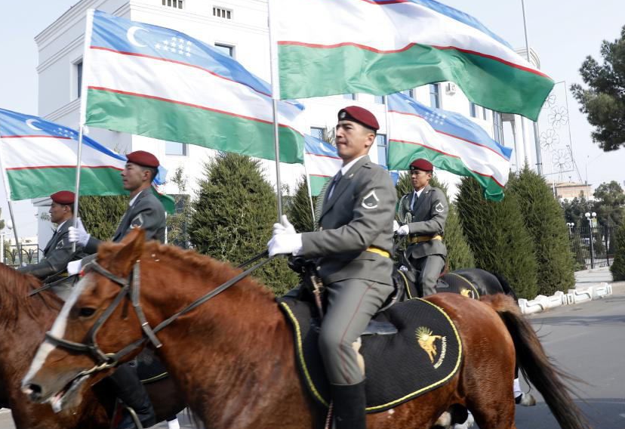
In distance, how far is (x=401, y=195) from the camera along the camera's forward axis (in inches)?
725

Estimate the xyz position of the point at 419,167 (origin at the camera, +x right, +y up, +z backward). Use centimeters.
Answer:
(132, 58, -840)

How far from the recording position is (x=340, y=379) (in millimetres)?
3321

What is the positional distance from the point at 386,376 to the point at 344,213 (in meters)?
0.89

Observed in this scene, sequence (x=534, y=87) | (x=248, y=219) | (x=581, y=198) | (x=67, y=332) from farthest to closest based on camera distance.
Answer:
(x=581, y=198) → (x=248, y=219) → (x=534, y=87) → (x=67, y=332)

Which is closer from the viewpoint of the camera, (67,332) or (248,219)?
(67,332)

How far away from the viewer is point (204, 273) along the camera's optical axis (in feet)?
11.5

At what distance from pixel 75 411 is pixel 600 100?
37570 mm

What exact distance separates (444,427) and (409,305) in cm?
86

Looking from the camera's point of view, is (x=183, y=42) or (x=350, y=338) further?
(x=183, y=42)

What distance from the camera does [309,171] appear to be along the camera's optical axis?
14.1m

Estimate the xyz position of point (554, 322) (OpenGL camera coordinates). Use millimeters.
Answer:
(5807, -2601, -16329)

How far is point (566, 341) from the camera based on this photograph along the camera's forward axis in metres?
12.9

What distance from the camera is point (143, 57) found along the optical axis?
7529 mm

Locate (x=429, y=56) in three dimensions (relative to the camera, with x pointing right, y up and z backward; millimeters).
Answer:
(1149, 1559, -6662)

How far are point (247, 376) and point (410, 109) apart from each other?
9.55 metres

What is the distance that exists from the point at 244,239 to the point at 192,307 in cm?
1225

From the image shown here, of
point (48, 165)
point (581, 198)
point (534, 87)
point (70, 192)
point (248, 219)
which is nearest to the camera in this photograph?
point (534, 87)

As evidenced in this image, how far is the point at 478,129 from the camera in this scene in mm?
12099

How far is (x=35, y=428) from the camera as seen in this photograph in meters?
4.53

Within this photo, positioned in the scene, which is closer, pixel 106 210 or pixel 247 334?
pixel 247 334

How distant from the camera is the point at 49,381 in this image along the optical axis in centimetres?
304

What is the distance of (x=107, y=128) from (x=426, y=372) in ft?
16.7
